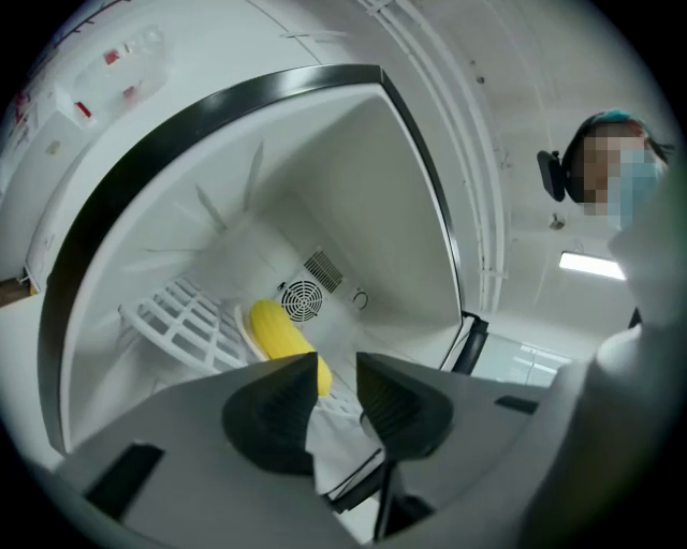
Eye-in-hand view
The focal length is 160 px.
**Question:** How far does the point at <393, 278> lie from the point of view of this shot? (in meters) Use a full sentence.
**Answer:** The distance between the lens and the point at <393, 278> is 0.304 meters.

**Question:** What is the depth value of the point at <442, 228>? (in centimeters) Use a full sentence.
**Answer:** In camera coordinates, the point at <442, 228> has a depth of 16.0 centimeters.

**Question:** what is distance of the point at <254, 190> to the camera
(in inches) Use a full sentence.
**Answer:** The point at <254, 190> is at a depth of 5.5 inches.

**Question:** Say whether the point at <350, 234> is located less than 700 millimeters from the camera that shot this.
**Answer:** Yes.

